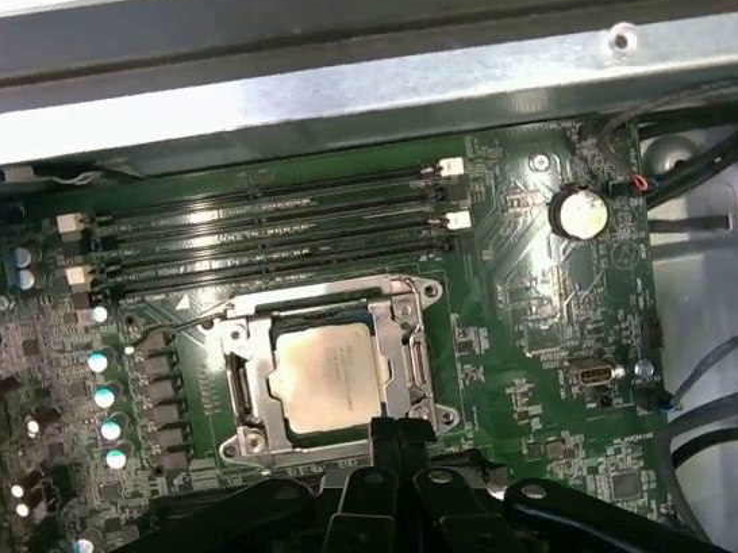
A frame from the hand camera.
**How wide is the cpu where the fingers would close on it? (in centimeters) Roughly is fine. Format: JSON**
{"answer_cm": 5}

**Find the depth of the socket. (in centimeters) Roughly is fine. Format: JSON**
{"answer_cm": 22}

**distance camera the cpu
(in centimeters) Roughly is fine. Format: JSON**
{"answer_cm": 22}

